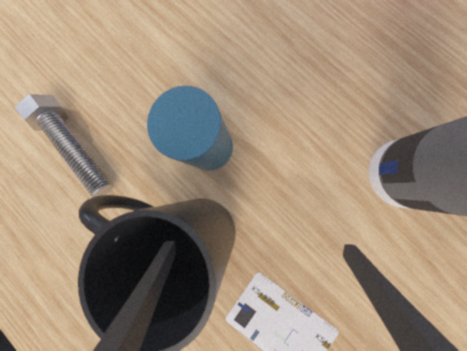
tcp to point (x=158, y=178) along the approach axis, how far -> Around 10.9 cm to go.
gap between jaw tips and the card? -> About 13.2 cm from the card.
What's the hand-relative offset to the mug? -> You'd move 7.9 cm to the left, 2.9 cm down and 3.2 cm forward.
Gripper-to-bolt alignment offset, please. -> 17.1 cm to the left and 3.3 cm up.
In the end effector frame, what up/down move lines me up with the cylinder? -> That's 5.1 cm up, gripper frame.
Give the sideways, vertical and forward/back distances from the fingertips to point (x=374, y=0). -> 11.7 cm to the right, 15.6 cm up and 16.1 cm forward in the hand's frame.
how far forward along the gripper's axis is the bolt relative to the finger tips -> Around 10.5 cm to go.
